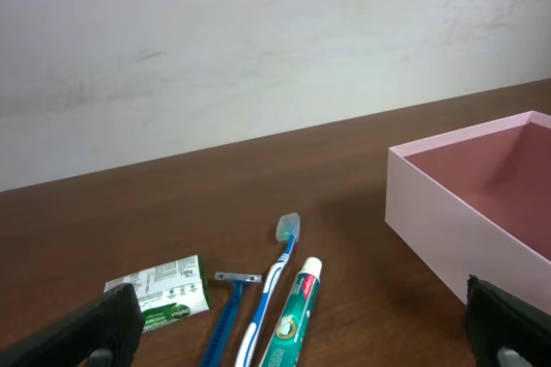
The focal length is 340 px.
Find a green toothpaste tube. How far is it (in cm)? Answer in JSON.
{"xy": [282, 351], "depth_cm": 24.4}
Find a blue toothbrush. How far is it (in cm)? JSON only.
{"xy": [289, 221], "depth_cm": 37.9}
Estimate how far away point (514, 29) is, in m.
0.678
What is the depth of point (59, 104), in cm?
50.8
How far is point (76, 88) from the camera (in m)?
0.504
